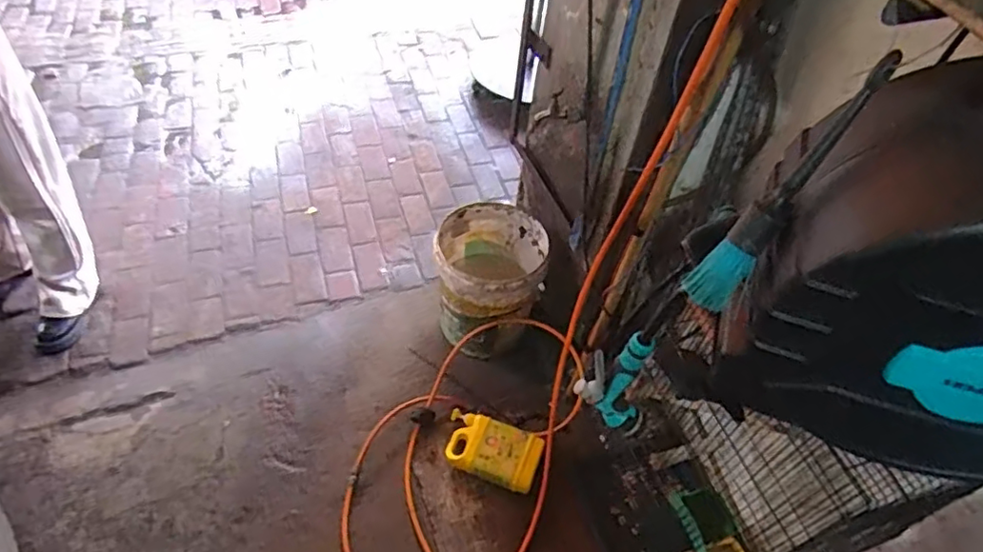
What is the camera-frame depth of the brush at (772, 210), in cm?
52.7
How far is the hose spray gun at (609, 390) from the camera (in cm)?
91.4
